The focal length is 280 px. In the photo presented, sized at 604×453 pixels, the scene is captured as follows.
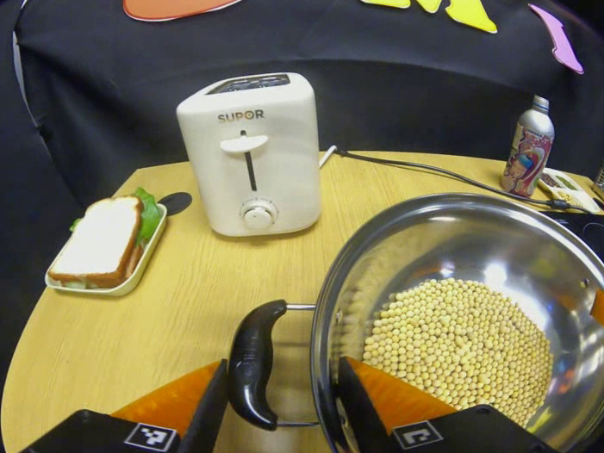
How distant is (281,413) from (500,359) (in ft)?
0.55

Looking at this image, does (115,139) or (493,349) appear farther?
(115,139)

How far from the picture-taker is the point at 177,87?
16.03 inches

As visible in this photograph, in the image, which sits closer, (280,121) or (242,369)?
(242,369)

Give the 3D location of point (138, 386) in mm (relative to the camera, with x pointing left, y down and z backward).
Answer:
(121, 132, -144)

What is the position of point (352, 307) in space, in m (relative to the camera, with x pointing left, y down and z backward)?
(-0.033, 0.058, -0.166)

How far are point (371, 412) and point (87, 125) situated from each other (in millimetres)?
638

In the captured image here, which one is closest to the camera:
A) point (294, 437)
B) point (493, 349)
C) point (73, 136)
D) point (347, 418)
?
point (347, 418)

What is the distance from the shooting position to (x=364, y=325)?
175 millimetres

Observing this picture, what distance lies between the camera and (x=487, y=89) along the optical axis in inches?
17.94

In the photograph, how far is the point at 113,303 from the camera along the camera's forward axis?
20.5 cm

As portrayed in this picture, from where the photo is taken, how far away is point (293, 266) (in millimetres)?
244

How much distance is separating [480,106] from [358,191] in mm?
466

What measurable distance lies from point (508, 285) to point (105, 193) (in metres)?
0.70

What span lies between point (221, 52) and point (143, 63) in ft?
0.48

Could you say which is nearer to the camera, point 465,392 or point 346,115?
point 465,392

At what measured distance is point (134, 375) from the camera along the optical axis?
0.15m

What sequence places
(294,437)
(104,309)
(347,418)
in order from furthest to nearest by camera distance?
1. (104,309)
2. (294,437)
3. (347,418)

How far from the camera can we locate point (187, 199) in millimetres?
338

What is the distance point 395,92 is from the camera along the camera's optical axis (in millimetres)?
468

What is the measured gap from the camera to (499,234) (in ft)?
0.64

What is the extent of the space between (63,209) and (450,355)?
0.69 m

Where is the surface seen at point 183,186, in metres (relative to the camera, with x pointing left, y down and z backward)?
(0.170, -0.068, -0.367)
